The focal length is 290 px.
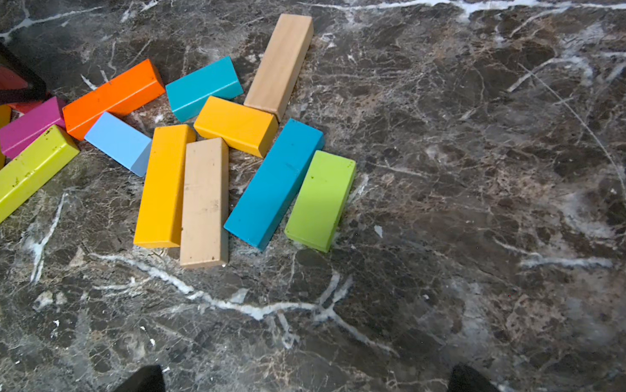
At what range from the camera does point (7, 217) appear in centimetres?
24.0

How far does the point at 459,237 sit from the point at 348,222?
0.07 meters

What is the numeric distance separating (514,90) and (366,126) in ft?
0.35

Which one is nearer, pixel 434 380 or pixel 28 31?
pixel 434 380

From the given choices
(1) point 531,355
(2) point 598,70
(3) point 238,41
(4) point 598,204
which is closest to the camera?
(1) point 531,355

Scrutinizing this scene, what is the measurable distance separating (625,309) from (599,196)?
0.205ft

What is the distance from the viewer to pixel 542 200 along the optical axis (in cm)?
18.8

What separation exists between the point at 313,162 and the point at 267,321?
10.4 cm

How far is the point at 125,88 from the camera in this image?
25.4cm

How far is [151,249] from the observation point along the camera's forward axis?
211 millimetres

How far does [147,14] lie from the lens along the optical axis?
308 millimetres

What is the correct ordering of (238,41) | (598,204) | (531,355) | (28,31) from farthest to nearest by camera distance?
(28,31)
(238,41)
(598,204)
(531,355)

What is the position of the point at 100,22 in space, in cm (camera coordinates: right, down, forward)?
(-23.2, -17.5, 31.5)

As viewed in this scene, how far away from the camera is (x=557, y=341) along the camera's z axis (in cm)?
15.9

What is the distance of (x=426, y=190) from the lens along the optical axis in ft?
0.66

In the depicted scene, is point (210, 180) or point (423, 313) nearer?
point (423, 313)

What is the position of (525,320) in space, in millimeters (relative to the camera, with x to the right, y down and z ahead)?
(122, 67, 165)

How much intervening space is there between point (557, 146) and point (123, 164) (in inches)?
12.40

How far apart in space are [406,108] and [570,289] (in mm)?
147

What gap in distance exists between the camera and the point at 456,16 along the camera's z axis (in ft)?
0.82

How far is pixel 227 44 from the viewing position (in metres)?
0.28

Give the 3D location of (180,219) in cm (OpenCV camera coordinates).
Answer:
(-9.7, 1.7, 20.6)

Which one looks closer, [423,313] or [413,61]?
[423,313]
